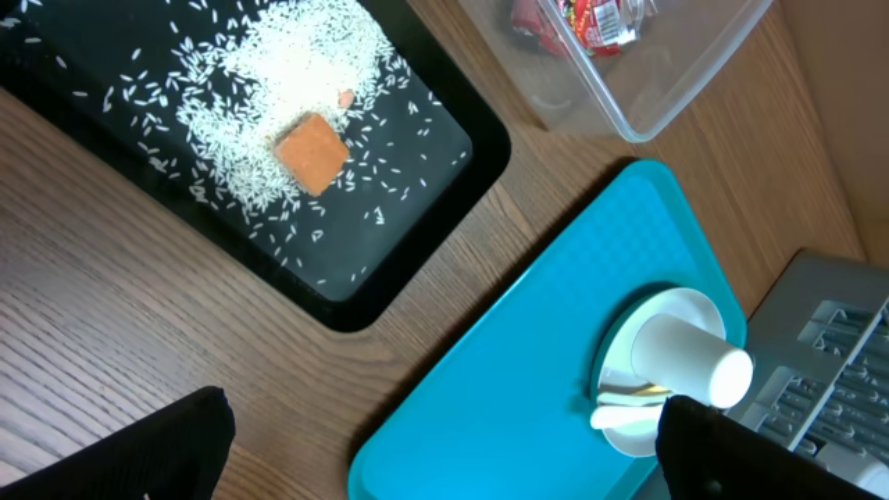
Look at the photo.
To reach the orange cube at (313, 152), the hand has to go left.
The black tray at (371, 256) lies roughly 25.0 centimetres from the fingertips.
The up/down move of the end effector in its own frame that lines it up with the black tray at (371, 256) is 8.0 centimetres down.
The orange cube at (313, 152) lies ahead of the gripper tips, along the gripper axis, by 21.2 centimetres.
